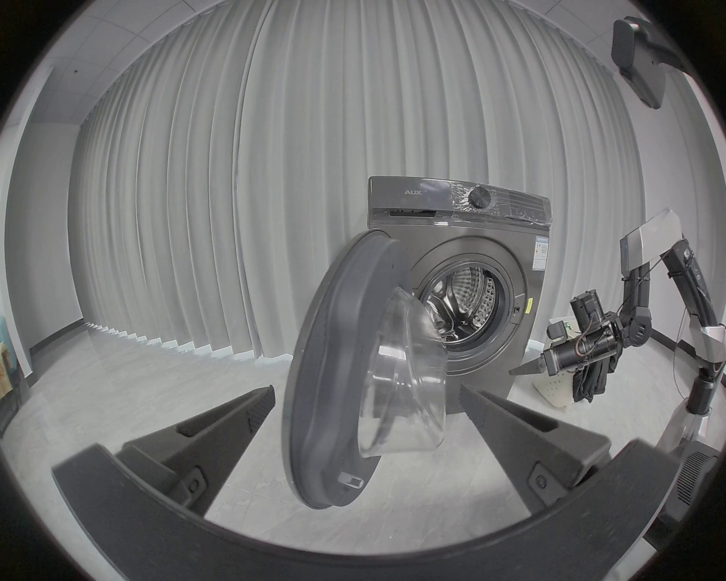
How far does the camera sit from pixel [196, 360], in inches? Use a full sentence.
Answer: Relative to the camera, pixel [196, 360] sits at a depth of 40.0 inches.
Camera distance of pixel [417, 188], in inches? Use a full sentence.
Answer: In camera coordinates, pixel [417, 188] has a depth of 18.2 inches.
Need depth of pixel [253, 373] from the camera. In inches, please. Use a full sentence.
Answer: The distance from the camera to pixel [253, 373] comes out to 38.3 inches.
